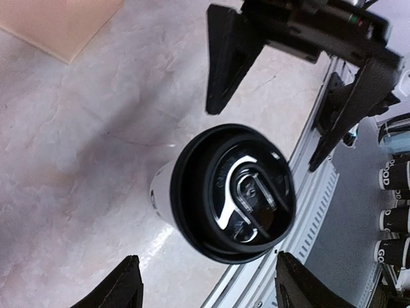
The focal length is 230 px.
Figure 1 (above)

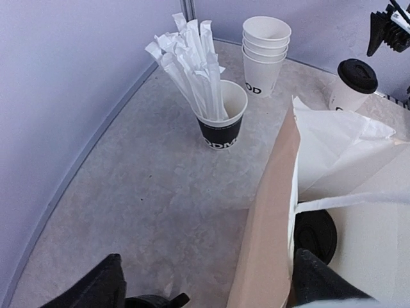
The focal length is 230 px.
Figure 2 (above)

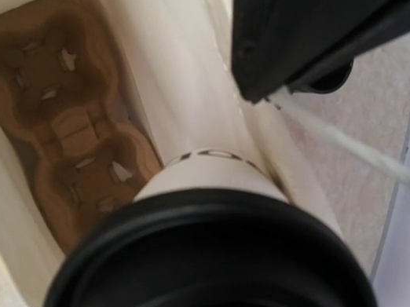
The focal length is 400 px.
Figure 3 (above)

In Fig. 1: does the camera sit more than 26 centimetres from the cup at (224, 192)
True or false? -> False.
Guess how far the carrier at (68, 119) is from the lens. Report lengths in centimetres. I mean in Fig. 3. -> 32.9
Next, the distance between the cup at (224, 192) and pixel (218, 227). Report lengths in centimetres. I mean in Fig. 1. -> 1.9
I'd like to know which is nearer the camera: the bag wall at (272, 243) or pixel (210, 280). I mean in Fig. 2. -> bag wall at (272, 243)
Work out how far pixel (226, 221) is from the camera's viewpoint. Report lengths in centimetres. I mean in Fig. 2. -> 36.0
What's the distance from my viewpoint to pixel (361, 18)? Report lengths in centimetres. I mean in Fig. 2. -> 39.8
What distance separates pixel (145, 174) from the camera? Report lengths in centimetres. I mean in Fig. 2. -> 41.3
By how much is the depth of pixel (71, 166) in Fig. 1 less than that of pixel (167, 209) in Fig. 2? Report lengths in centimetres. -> 19.3
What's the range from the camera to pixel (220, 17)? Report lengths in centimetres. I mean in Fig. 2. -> 60.6
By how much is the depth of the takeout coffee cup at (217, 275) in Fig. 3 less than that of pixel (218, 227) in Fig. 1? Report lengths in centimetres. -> 3.8
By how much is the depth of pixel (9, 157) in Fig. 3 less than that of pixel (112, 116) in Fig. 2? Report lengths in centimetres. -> 18.8
